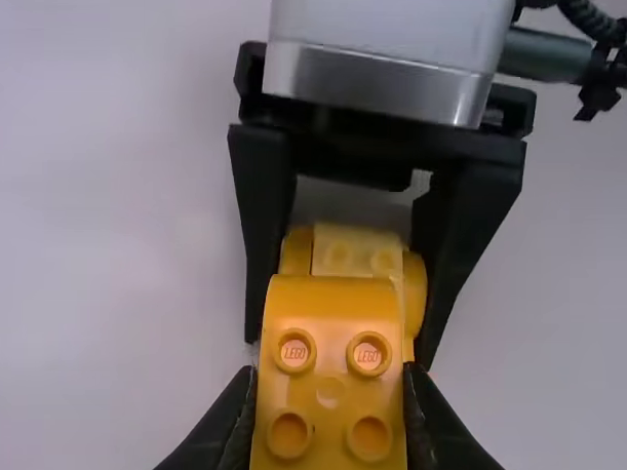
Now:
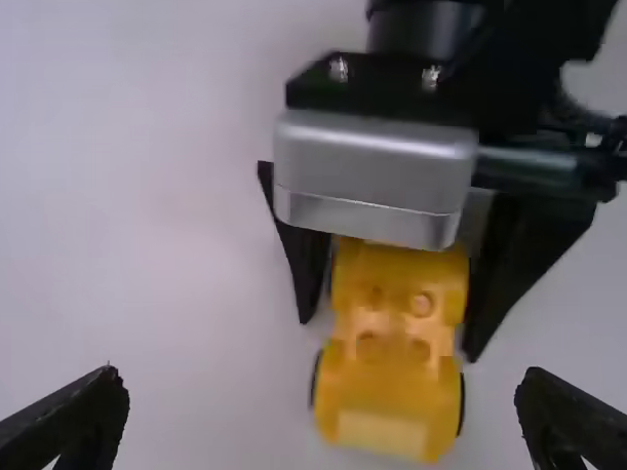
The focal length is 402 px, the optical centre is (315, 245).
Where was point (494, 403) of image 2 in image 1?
hidden
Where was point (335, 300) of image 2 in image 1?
moved
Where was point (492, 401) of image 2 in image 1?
hidden
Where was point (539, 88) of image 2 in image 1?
moved
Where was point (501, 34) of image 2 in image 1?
moved
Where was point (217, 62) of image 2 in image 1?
[133, 82]
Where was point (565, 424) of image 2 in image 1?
on the gripper
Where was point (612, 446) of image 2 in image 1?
on the gripper
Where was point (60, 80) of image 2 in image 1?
out of view
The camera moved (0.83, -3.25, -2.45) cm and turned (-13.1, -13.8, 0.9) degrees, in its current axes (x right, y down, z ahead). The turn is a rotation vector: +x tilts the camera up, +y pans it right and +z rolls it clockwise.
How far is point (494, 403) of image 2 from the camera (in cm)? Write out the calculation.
Match in image 1: hidden, so can't triangulate
Estimated depth ≈ 17.3 cm
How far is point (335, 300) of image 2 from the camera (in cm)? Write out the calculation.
Match in image 1: it moved, so can't triangulate
Estimated depth ≈ 15.9 cm
